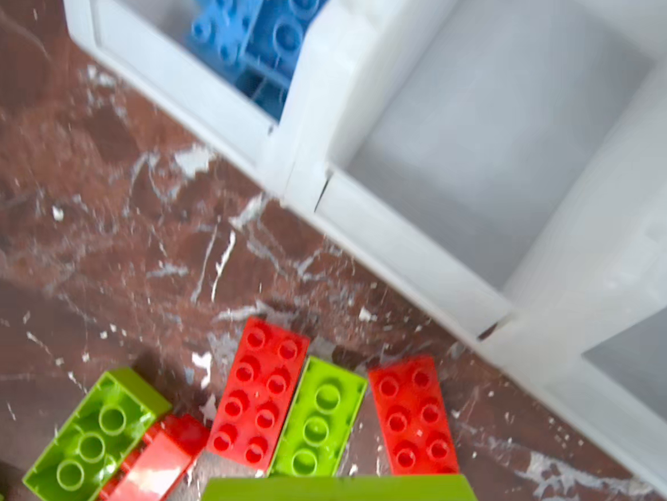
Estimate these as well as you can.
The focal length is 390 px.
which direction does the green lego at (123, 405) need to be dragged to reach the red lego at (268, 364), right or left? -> right
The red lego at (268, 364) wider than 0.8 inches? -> yes
